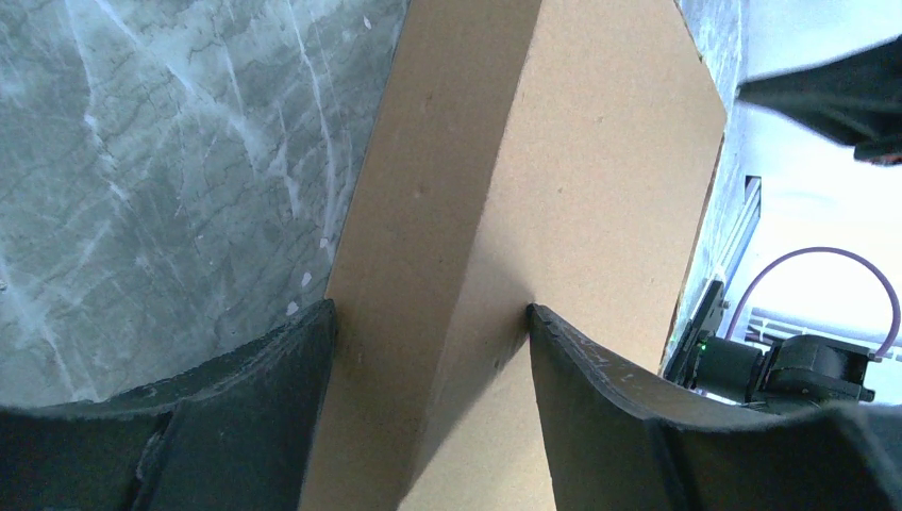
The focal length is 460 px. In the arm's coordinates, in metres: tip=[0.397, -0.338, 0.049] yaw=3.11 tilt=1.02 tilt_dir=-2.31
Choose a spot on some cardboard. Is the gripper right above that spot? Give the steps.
Cardboard: pixel (536, 175)
Spot straight below the gripper: (431, 312)
Gap right in the picture ≈ 0.013 m
Gap up in the picture ≈ 0.043 m
Picture right, in the arm's axes = (cos(yaw), sin(yaw)) = (cos(3.11), sin(3.11)) = (-1.000, 0.032)
Picture up, in the arm's axes = (-sin(yaw), cos(yaw)) = (-0.032, -1.000)
Move = gap right * picture right + gap up * picture up = 0.013 * (-1.000, 0.032) + 0.043 * (-0.032, -1.000) = (-0.014, -0.043) m
Target = tip + move = (0.397, -0.338) + (-0.014, -0.043) = (0.383, -0.381) m
Length of the move = sqrt((-0.014)^2 + (-0.043)^2) = 0.045 m
Lined up (within 0.02 m)? 0.045 >= 0.02, so no
